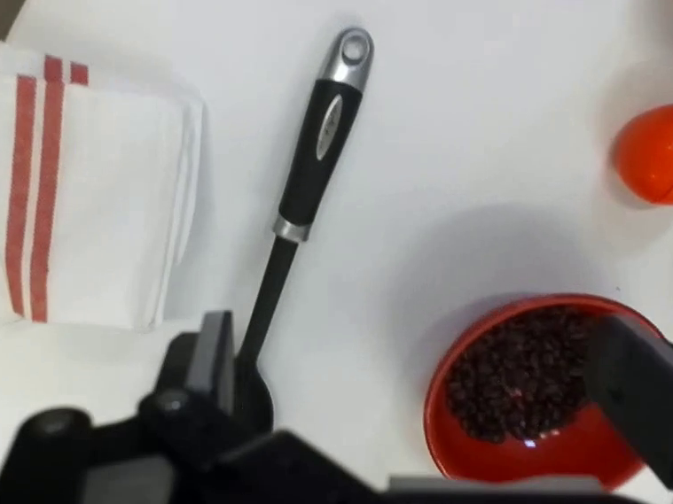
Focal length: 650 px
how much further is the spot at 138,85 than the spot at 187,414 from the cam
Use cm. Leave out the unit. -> 27
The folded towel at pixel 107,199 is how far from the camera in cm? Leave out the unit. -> 36
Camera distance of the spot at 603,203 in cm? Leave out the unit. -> 44
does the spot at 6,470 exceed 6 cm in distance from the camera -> Yes.
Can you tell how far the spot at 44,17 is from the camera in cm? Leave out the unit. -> 37
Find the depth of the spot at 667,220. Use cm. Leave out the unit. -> 45
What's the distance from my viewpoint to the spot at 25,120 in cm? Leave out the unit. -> 34
